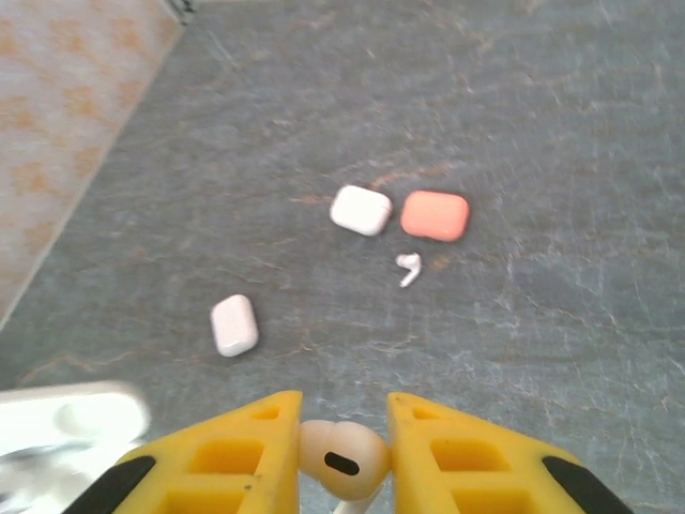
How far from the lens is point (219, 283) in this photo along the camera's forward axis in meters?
0.467

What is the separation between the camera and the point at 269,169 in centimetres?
50.6

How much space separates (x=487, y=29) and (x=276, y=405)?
51.1 cm

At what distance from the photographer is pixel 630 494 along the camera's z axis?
10.97 inches

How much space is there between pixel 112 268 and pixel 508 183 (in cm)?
48.6

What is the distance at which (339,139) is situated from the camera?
48.4 cm

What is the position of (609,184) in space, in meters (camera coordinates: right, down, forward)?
(0.227, -0.060, 0.359)

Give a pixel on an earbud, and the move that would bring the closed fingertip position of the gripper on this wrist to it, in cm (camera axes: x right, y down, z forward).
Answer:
[413,263], offset (6.1, -2.6, 29.1)

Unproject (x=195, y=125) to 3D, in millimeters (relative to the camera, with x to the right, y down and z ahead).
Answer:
(-214, -180, 588)

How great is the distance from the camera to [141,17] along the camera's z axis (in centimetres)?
71.9

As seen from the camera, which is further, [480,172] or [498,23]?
[498,23]

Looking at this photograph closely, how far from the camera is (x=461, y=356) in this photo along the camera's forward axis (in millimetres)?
349

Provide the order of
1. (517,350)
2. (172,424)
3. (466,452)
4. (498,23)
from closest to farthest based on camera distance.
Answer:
(466,452) < (517,350) < (172,424) < (498,23)

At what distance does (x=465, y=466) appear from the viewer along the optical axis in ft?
0.237

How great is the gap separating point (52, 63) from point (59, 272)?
12.53 inches

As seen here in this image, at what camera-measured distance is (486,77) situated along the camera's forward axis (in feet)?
1.463

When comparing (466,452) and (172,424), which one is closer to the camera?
(466,452)

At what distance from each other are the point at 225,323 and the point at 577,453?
0.321 meters
